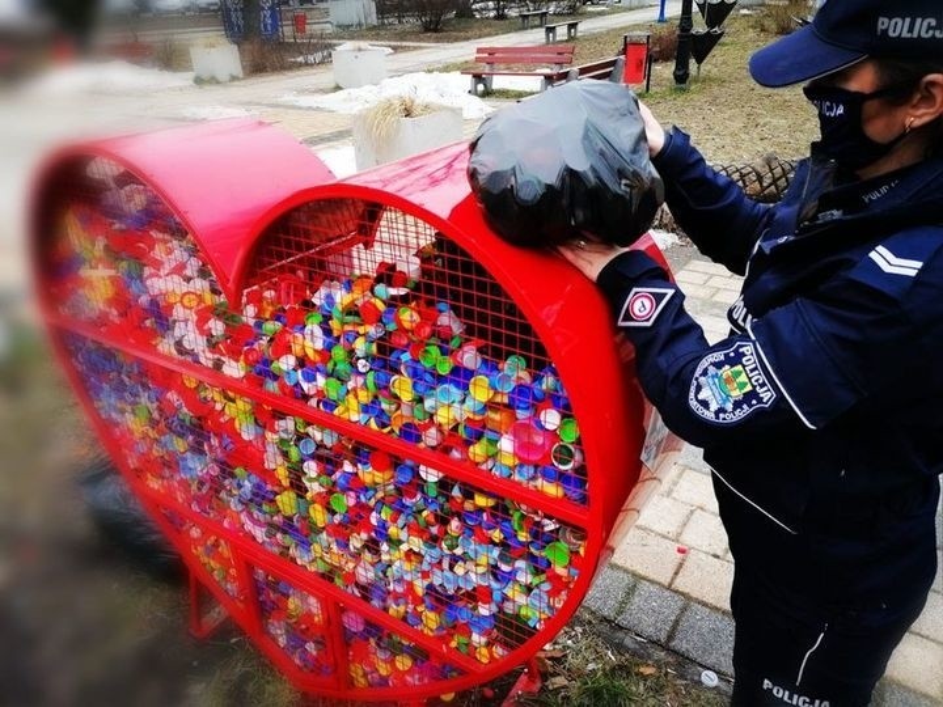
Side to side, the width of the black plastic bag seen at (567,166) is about 0.30 metres.
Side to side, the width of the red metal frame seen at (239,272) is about 1.35 metres.
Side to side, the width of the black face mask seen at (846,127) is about 0.16 metres.
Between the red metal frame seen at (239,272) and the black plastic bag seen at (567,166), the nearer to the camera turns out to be the black plastic bag.
